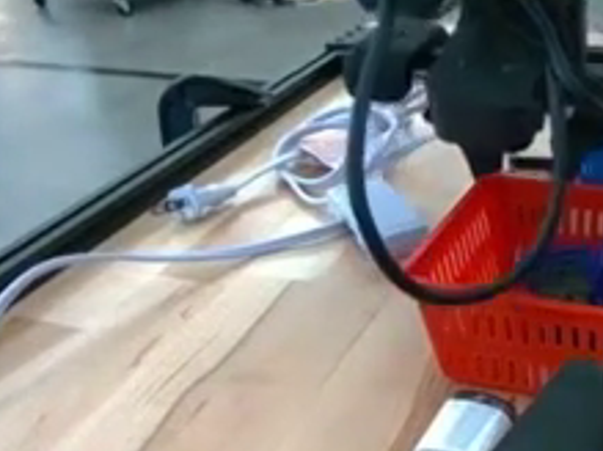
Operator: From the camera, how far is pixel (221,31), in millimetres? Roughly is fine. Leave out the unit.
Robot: 4211
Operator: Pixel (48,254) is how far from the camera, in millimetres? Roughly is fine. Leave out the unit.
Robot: 528
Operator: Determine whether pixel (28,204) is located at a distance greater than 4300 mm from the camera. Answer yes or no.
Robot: No
